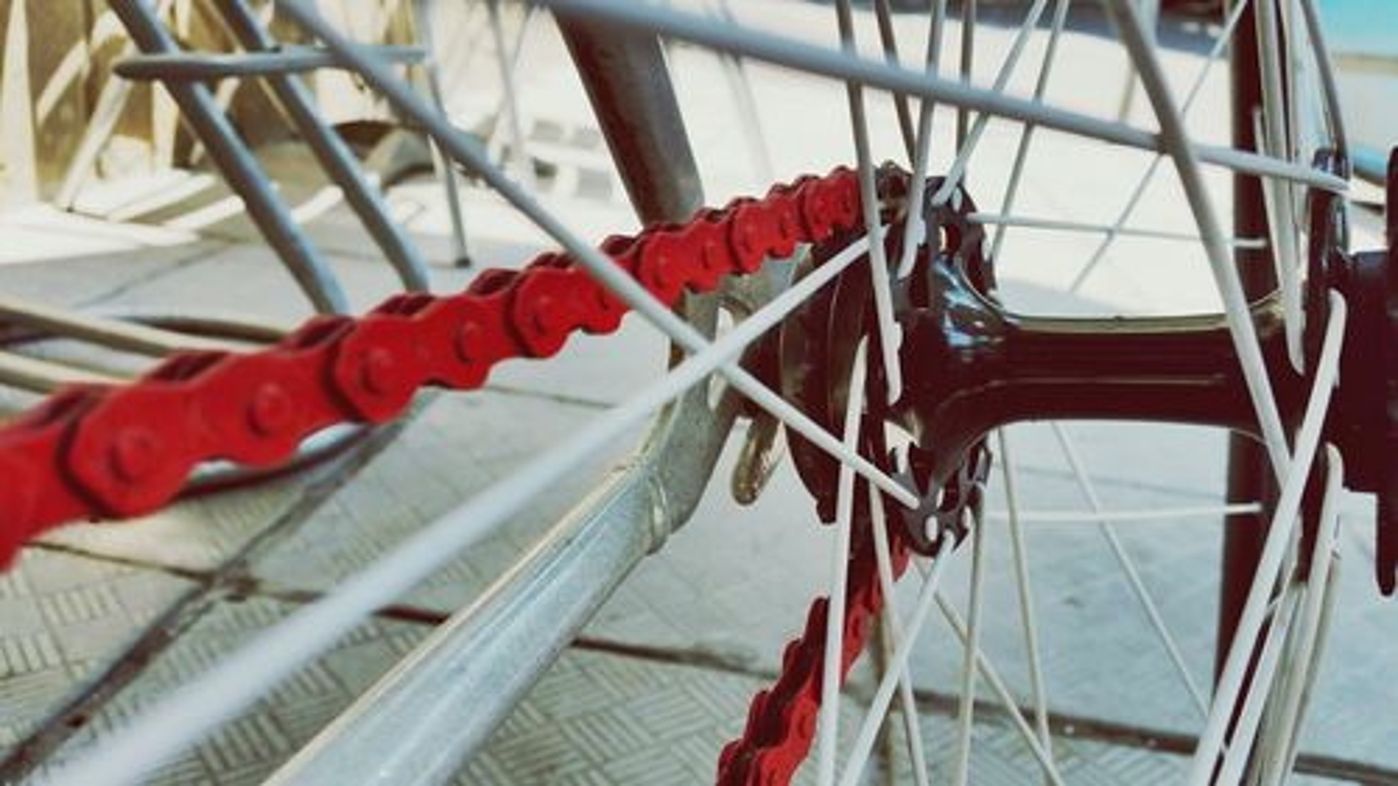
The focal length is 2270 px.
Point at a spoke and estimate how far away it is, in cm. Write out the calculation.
Pixel: (1024, 594)
Endpoints: (1002, 429), (1049, 756)
Size in the image = √((1049 − 1002)² + (756 − 429)²) = 330 px
True size ≈ 9.1 cm
Depth = focal length × true size / size in the image = 2270 × 9.1 / 330 = 62.6 cm
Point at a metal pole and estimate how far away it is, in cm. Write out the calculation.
Pixel: (636, 116)
Endpoints: (594, 20), (683, 219)
Size in the image = √((683 − 594)² + (219 − 20)²) = 218 px
True size ≈ 6.4 cm
Depth = focal length × true size / size in the image = 2270 × 6.4 / 218 = 66.6 cm
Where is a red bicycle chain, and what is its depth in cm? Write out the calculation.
Pixel: (803, 675)
Endpoints: (742, 784), (896, 530)
Size in the image = √((896 − 742)² + (784 − 530)²) = 297 px
True size ≈ 7.5 cm
Depth = focal length × true size / size in the image = 2270 × 7.5 / 297 = 57.3 cm
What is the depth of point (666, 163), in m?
0.676
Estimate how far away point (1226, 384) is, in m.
0.590
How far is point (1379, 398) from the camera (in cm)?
56.7
